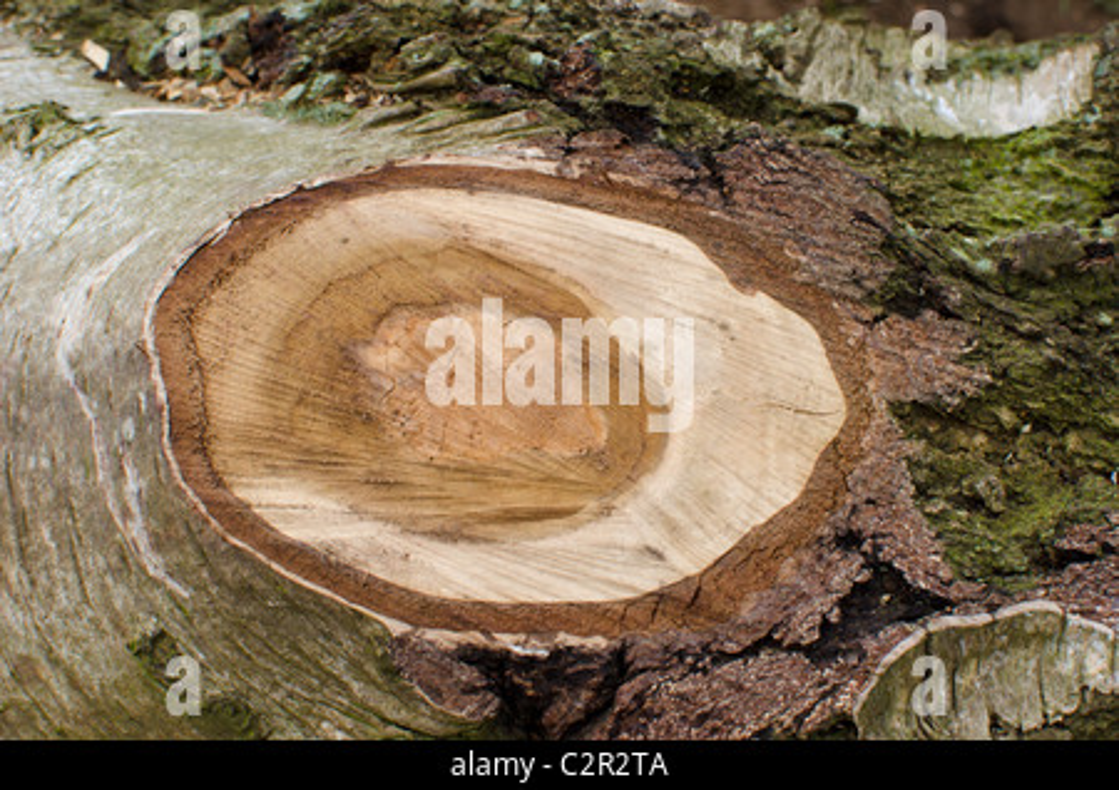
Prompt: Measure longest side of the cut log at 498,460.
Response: 19.0 centimetres

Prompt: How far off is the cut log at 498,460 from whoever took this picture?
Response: 33.7 centimetres

